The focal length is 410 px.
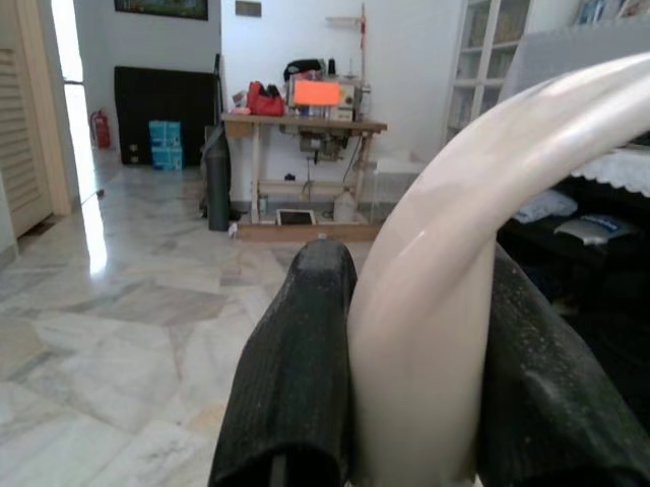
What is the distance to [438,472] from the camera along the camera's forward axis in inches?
2.50

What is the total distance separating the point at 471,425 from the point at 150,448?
1.117m

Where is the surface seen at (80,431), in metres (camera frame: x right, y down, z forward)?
(-0.596, 0.478, 1.007)

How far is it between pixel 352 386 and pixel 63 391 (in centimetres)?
134.6

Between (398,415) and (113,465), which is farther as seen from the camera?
(113,465)

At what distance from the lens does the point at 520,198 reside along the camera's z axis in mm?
72

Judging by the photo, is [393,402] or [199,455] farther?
[199,455]

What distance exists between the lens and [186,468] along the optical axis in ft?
3.077

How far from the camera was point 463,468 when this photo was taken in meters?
0.064

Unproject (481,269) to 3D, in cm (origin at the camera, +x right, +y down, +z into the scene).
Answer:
(2.4, 0.5, 6.1)

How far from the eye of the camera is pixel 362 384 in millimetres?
62

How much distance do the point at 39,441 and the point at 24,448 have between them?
2.7cm

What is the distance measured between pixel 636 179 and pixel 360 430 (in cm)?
159.5

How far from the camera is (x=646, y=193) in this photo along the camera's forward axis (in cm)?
125.4

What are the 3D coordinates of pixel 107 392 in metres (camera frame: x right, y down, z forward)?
(-0.600, 0.429, 1.134)

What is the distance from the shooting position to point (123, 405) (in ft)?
3.581

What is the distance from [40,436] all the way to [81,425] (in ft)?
0.278

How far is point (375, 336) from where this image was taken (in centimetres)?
5.9

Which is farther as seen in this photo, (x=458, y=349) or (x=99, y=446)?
(x=99, y=446)

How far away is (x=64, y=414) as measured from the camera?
1.052 meters
